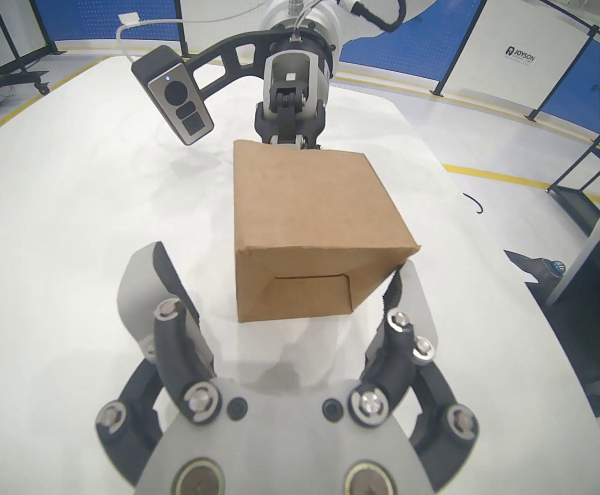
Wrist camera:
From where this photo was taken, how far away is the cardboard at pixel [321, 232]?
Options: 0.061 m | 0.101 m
0.101 m

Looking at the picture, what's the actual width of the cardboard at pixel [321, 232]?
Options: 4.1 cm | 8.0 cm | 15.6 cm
8.0 cm

